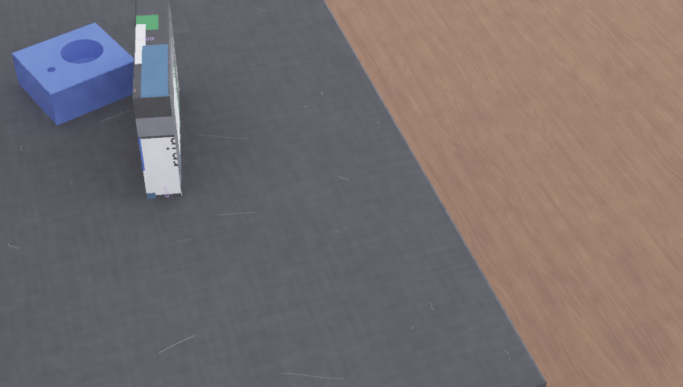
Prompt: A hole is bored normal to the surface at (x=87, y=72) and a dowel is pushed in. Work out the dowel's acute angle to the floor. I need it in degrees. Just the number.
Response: 90

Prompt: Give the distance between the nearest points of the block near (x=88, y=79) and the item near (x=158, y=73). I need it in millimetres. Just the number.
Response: 5

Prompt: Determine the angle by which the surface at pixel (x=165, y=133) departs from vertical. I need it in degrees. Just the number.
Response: 0

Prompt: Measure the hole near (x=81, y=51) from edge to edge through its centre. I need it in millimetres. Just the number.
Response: 28

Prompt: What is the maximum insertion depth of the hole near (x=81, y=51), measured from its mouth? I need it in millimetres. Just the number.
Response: 15

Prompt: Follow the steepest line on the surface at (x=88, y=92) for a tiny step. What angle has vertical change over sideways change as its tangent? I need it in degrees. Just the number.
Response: 90

